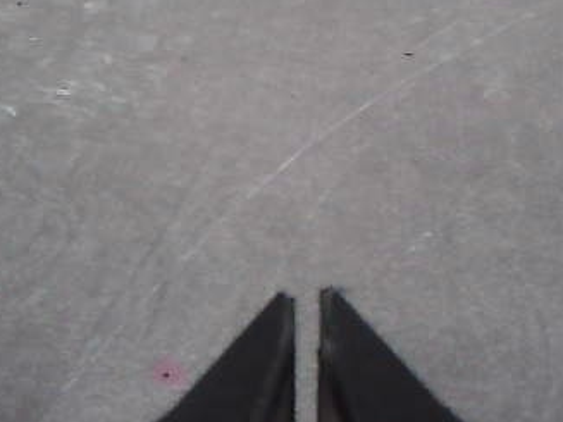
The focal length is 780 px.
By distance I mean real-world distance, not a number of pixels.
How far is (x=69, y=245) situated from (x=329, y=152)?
127 mm

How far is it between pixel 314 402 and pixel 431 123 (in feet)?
0.598

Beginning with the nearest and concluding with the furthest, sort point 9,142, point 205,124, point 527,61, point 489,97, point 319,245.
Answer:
1. point 319,245
2. point 9,142
3. point 205,124
4. point 489,97
5. point 527,61

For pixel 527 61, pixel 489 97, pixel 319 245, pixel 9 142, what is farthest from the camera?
pixel 527 61

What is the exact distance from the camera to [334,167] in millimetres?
355

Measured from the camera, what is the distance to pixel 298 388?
0.261 m

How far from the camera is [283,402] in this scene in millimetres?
99

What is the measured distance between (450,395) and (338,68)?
216 mm

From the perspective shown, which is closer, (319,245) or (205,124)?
(319,245)

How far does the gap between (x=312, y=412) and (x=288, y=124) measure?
0.160 m

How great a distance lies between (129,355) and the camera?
0.263m

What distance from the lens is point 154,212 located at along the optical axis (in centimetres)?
31.8

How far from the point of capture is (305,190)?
340mm

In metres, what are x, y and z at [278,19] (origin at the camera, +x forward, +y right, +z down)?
(0.465, -0.002, -0.116)

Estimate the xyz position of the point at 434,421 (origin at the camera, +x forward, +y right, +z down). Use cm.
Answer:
(8.7, 1.7, 2.2)

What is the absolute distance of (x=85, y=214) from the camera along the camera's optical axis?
1.027 ft

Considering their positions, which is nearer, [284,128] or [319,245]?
[319,245]

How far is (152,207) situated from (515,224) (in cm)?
15.5

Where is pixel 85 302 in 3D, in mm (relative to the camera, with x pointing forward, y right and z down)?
(278, -68, 31)

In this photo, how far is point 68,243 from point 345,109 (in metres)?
0.160

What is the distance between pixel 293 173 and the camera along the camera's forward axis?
0.348 m

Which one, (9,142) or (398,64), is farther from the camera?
(398,64)

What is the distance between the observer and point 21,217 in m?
0.307
